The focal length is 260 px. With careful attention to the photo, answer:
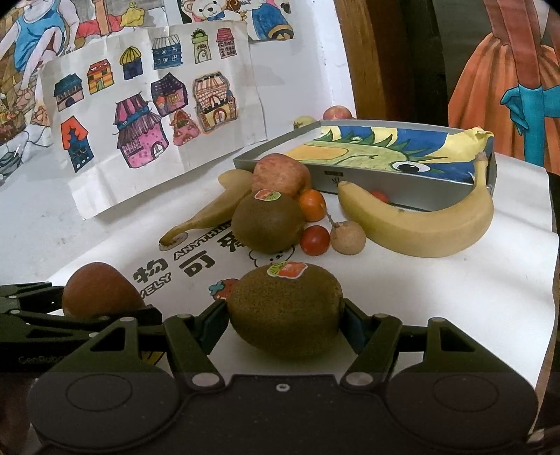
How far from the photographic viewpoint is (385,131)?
0.439m

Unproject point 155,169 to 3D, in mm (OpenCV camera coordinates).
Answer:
(-197, -112, 364)

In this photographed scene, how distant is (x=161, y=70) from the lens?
312mm

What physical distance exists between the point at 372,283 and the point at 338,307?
76 mm

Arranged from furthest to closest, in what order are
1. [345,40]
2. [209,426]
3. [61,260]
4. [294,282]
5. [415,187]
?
[345,40], [61,260], [415,187], [294,282], [209,426]

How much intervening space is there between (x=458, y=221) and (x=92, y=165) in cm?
44.3

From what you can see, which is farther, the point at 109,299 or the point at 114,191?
the point at 114,191

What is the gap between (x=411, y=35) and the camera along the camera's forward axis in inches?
18.96

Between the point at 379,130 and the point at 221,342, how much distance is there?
18.05 inches

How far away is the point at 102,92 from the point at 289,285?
1.266 ft

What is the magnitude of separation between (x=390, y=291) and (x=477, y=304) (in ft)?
0.220

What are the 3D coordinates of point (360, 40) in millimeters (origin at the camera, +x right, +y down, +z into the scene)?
(171, -440, 430)

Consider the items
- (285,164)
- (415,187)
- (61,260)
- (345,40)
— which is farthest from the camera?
(345,40)

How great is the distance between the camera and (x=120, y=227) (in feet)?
1.174

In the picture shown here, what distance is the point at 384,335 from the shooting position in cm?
7.6

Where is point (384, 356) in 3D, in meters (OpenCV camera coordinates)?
(0.028, 0.032, 0.064)

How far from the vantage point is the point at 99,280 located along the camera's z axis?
14.4cm

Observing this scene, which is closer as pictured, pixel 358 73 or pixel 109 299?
pixel 109 299

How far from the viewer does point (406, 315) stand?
5.98 inches

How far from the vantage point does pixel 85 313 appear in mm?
127

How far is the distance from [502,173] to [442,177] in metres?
0.127

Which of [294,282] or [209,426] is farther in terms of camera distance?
[294,282]

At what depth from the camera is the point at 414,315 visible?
0.150 m
